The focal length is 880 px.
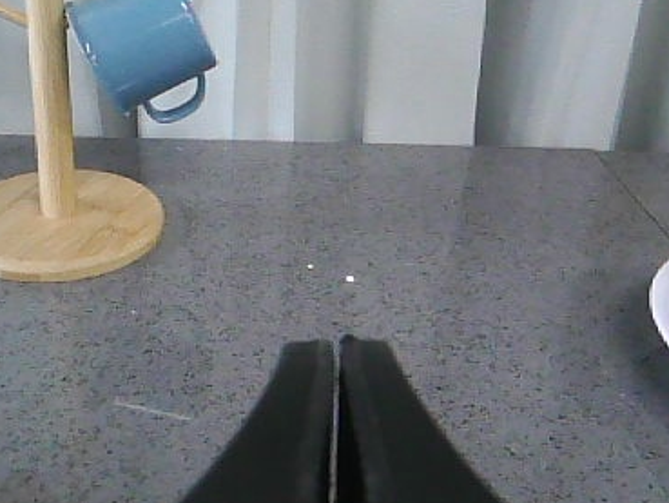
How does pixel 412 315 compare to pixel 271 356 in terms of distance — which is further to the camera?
pixel 412 315

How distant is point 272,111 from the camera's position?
2.398 ft

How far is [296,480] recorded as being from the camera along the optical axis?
0.082 m

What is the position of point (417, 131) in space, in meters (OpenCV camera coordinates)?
(0.071, -0.102, 0.749)

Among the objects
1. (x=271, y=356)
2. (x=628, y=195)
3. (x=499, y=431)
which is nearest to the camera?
(x=499, y=431)

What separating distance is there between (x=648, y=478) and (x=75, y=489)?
10.29 inches

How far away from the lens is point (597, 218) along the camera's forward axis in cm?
65.5

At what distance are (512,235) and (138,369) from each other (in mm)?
286

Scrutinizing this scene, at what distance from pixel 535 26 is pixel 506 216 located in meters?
0.179

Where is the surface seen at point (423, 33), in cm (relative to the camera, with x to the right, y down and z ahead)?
(7.1, -17.4, 69.8)

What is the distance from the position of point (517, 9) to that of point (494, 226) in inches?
7.81

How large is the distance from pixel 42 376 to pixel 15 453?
5.4cm

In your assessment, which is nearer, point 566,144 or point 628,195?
point 628,195

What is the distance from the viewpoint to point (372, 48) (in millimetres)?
709

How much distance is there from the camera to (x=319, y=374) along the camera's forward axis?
0.336 ft

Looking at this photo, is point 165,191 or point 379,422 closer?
point 379,422

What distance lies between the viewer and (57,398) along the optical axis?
44.5 centimetres

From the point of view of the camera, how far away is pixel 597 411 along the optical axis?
465mm

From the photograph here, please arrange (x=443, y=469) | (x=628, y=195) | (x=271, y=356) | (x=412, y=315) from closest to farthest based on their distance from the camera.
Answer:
1. (x=443, y=469)
2. (x=271, y=356)
3. (x=412, y=315)
4. (x=628, y=195)

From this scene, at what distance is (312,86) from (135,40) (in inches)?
9.58

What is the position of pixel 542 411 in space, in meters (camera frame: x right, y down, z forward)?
(0.107, 0.081, 0.462)

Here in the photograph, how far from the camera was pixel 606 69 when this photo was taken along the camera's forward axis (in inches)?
29.02

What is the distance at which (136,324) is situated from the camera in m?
0.503
